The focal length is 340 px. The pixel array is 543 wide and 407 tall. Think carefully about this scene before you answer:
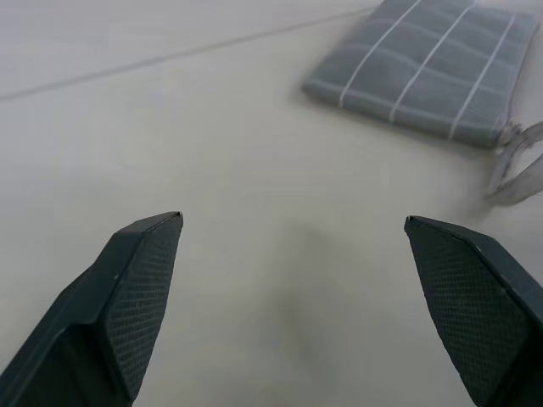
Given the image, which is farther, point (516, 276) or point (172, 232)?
point (172, 232)

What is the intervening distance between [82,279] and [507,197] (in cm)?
17.9

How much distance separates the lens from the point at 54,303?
6.0cm

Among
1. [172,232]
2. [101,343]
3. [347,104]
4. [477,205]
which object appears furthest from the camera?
[347,104]

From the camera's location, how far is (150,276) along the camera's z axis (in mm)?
75

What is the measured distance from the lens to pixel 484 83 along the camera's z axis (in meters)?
0.204

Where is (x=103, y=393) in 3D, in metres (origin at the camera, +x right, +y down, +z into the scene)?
(-0.030, 0.034, 0.061)

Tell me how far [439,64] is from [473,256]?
0.618ft

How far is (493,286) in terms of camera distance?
6.3 centimetres

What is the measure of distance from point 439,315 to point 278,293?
0.180ft

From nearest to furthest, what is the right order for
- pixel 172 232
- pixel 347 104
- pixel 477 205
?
pixel 172 232, pixel 477 205, pixel 347 104

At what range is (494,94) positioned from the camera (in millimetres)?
199

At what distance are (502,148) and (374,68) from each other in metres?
0.087

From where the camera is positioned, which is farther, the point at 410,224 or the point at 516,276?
the point at 410,224

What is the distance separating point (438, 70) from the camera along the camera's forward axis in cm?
20.8

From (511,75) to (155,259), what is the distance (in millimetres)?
248

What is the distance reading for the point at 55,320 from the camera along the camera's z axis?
0.182ft

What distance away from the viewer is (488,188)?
6.33 inches

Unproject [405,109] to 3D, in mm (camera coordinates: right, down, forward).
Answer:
(81, -57, 192)

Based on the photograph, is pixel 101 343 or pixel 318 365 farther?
pixel 318 365

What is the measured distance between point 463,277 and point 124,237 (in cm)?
7.4

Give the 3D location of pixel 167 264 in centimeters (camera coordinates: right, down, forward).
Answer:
(-2.6, 1.5, 8.8)

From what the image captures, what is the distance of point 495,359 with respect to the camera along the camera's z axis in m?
0.063
